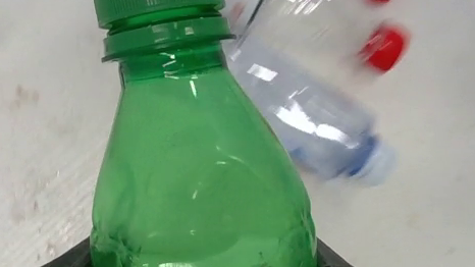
Which is farther out, the green bottle at (204, 239) or the red cap at (381, 51)? Answer in a sentence.
=> Ranking the green bottle at (204, 239) and the red cap at (381, 51) by depth, the farther comes out as the red cap.
Quick check: width of the red cap at (381, 51)? Answer in a sentence.
=> The physical width of the red cap at (381, 51) comes out to 0.024 metres.
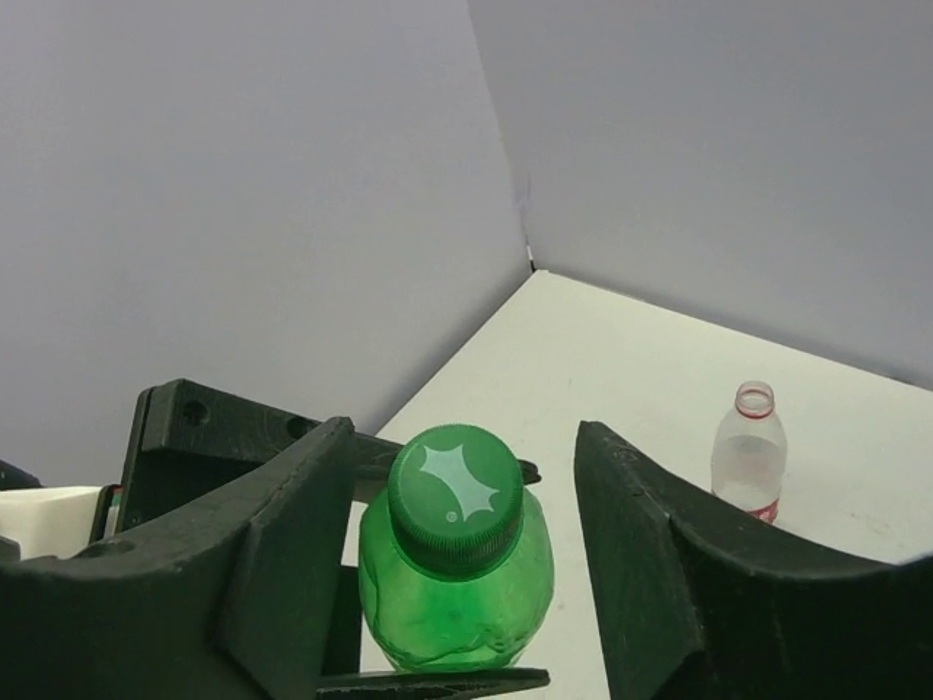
Which is farther out, the green cap at (455, 474) or the bottle at (751, 444)? Answer in a sentence.
=> Ranking the green cap at (455, 474) and the bottle at (751, 444) by depth, the farther comes out as the bottle.
Quick check: width of the green cap at (455, 474)? Answer in a sentence.
=> The physical width of the green cap at (455, 474) comes out to 0.029 metres.
